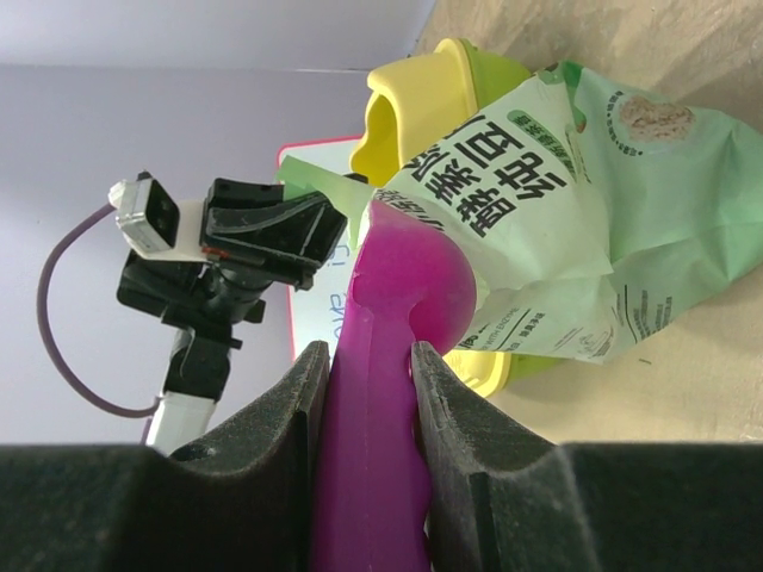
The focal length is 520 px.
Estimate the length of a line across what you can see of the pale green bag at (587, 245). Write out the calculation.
Real span ≈ 17.5 cm
Edges: (529, 80), (624, 350)
Apparent span = √((624 - 529)² + (350 - 80)²) = 286 px
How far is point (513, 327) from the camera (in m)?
0.265
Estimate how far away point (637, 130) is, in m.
0.274
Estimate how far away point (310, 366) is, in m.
0.117
